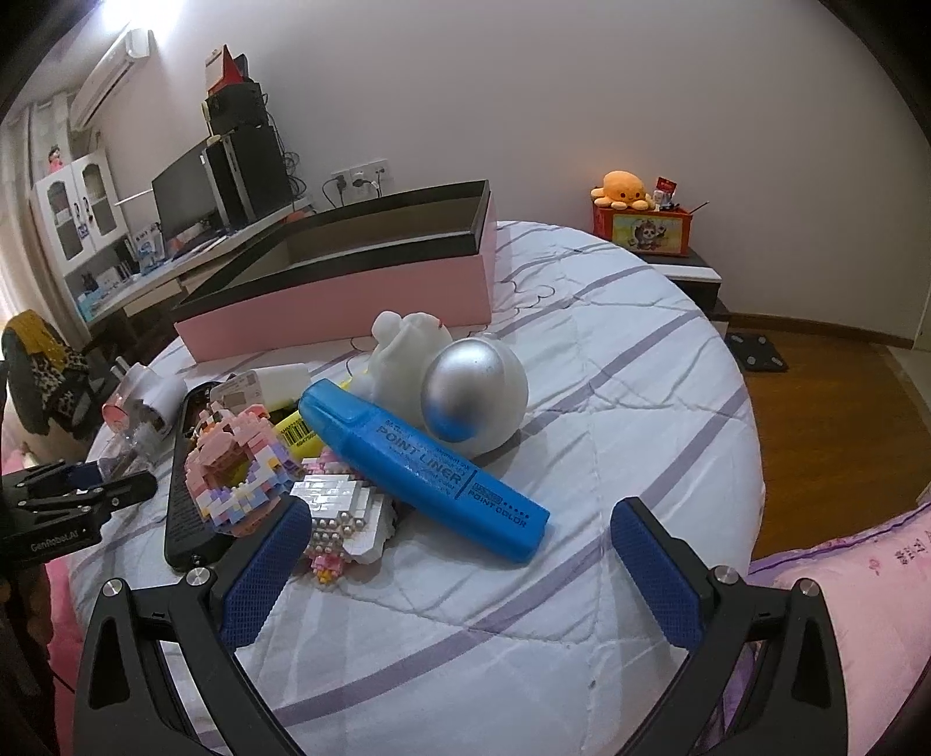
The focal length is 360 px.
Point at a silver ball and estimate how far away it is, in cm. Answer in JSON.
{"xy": [464, 381], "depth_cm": 13.0}
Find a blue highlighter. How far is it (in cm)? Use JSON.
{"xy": [399, 457], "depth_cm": 11.8}
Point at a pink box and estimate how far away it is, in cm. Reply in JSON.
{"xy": [315, 279], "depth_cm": 21.5}
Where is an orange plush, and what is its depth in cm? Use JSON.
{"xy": [622, 190], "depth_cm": 89.6}
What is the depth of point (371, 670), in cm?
8.4
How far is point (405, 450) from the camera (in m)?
0.121
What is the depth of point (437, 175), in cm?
114.2
